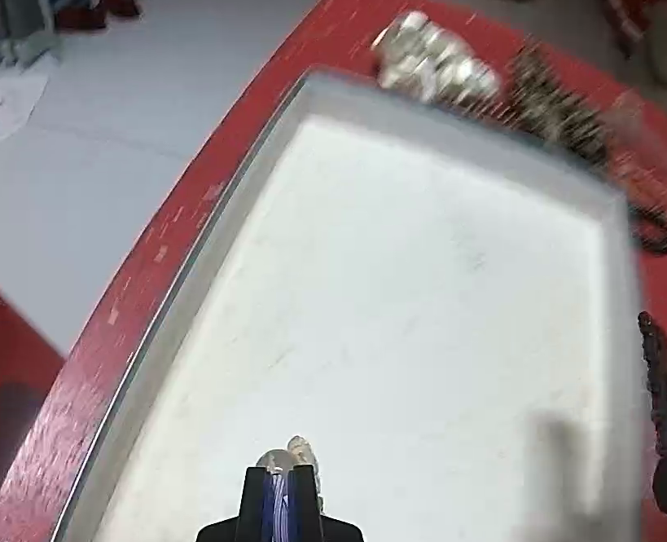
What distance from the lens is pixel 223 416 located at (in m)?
0.19

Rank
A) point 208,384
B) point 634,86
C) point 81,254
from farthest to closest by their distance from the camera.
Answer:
point 634,86 → point 81,254 → point 208,384

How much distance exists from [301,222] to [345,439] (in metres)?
0.11

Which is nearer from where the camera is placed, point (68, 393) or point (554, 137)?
point (68, 393)

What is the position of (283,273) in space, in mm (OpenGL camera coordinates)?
(-23, -1, -237)

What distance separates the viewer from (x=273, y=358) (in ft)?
0.69

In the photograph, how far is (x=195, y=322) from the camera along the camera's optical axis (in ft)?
0.70

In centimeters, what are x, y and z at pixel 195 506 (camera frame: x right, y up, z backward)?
(-5.2, -8.8, -16.9)

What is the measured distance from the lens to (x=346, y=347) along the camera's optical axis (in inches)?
8.62

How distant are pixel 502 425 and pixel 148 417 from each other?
0.505 ft

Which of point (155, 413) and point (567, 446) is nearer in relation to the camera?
point (155, 413)

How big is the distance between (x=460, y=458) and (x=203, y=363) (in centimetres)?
11.7

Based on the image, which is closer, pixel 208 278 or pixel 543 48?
pixel 208 278

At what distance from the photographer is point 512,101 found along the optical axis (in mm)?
338

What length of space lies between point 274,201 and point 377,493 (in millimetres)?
156

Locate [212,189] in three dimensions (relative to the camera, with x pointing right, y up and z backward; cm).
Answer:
(-6.5, 4.5, -26.5)

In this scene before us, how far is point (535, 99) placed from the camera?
33.0cm

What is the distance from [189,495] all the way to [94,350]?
0.08m

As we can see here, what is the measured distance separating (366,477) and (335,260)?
105 mm

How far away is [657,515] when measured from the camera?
0.20m

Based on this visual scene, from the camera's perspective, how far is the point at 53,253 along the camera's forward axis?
0.88 metres

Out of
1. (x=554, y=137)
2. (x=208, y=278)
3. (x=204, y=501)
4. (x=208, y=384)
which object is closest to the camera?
(x=204, y=501)

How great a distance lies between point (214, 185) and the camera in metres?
0.27
